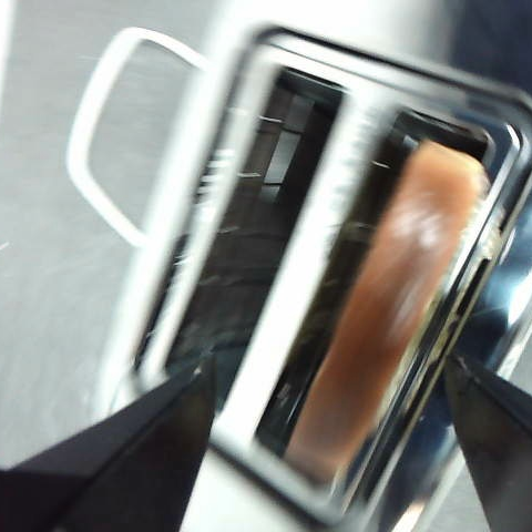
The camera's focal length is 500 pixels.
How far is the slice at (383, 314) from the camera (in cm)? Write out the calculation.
Actual size ~ 2.3 cm
Edge pixels: (346, 298), (422, 332)
Size in the image = sqrt((422 - 346)**2 + (332 - 298)**2) = 83 px
Distance = focal length * actual size / size in the image = 500 * 2.3 / 83 = 13.9 cm
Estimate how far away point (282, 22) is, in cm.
19.3
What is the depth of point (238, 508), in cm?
20.2
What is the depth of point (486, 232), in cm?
16.4
